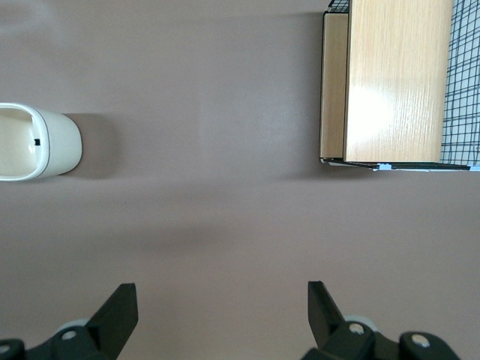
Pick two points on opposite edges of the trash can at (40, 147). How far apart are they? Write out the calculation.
Physical span ≈ 11.7 cm
Edge pixels: (40, 109), (40, 177)
Span in the image = 177 - 109 = 68 px
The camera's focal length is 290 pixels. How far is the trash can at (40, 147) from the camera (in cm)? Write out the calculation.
Depth = focal length * physical span / span in the image = 290 * 11.7 / 68 = 49.9 cm
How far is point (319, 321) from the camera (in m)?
0.117
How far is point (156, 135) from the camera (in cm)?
60.9
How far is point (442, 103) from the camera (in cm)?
45.1
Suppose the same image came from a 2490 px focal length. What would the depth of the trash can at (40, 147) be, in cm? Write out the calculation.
Depth = focal length * physical span / span in the image = 2490 * 11.7 / 68 = 428.4 cm
